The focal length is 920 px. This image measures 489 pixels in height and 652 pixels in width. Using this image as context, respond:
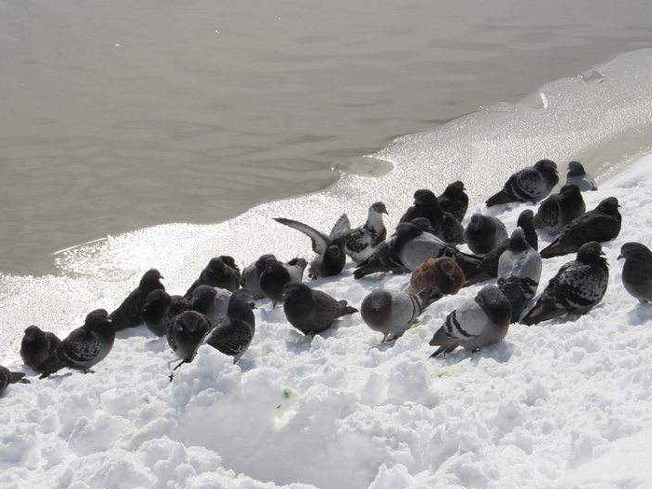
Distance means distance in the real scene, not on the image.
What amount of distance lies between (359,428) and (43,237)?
5.93m

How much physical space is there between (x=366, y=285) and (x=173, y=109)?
5936mm

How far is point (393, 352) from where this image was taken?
19.0ft

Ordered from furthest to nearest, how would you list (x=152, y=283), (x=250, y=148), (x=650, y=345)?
(x=250, y=148)
(x=152, y=283)
(x=650, y=345)

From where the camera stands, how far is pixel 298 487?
395 centimetres

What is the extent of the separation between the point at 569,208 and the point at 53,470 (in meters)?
4.82

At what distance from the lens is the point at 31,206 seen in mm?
10131

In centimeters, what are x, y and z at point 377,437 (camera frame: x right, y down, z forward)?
(25, 93, 441)

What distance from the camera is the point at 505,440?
4299 millimetres

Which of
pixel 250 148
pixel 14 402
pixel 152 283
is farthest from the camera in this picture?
pixel 250 148

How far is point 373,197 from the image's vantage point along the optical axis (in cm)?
990

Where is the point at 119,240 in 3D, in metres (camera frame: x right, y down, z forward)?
(-2.07, -0.04, 9.30)

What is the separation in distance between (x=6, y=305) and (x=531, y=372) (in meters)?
5.20

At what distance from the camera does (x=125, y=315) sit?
7417mm

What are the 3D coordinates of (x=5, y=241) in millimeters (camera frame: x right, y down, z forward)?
(-3266, -33, 9450)

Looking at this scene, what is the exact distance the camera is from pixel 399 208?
31.4ft

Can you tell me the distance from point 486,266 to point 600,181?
3094mm

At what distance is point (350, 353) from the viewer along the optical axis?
5954 mm

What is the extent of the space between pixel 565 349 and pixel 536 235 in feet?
8.16

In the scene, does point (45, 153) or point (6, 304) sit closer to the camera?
point (6, 304)

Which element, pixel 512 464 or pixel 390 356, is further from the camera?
pixel 390 356

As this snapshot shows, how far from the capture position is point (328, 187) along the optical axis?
10197 mm

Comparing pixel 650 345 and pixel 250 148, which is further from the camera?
pixel 250 148
